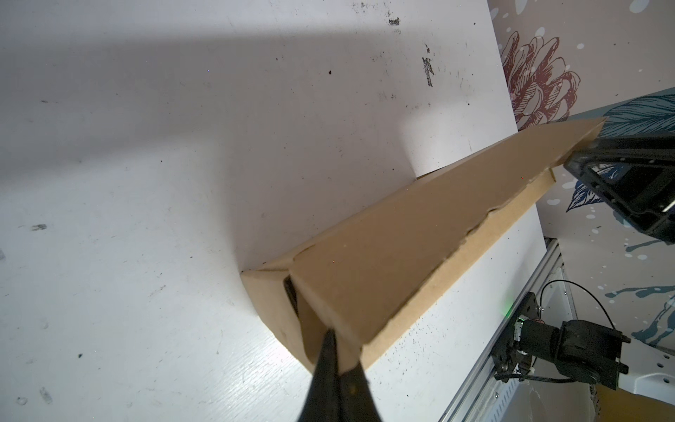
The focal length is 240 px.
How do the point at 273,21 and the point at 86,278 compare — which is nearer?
the point at 86,278

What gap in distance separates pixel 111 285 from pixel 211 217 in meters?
0.085

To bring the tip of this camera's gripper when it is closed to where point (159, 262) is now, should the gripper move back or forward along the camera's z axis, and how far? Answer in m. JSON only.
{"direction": "forward", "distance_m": 0.109}

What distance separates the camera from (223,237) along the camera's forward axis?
0.752ft

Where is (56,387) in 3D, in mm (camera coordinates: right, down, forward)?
(-199, 120, 168)

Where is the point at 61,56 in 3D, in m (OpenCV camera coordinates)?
(-0.208, -0.105, 0.179)

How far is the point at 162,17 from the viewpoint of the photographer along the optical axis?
0.701 ft

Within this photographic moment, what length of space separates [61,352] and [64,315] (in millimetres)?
24

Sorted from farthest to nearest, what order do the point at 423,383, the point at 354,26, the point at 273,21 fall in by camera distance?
1. the point at 423,383
2. the point at 354,26
3. the point at 273,21

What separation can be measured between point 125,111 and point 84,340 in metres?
0.169

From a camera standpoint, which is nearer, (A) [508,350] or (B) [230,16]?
(B) [230,16]

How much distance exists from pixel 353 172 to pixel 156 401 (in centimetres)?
28.3

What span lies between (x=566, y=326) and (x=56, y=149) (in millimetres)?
716

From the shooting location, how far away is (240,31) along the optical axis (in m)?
0.249

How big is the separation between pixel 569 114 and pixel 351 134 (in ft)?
1.900

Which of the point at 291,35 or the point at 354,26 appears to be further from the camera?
the point at 354,26

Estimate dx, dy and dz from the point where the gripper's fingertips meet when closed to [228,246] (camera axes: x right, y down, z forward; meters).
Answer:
(-0.104, -0.014, 0.137)

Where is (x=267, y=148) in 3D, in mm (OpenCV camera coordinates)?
(-74, -58, 257)

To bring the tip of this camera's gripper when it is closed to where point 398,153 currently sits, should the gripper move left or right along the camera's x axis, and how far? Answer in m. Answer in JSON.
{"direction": "right", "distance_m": 0.095}

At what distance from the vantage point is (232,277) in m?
0.231

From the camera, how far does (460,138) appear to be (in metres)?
0.446

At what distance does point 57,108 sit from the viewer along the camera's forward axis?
0.176m

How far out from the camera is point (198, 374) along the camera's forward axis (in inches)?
8.36

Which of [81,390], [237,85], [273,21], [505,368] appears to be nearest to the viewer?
[81,390]

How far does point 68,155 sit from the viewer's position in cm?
17.8

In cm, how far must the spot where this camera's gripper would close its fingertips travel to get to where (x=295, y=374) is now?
20.7

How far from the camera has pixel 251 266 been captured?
0.241 metres
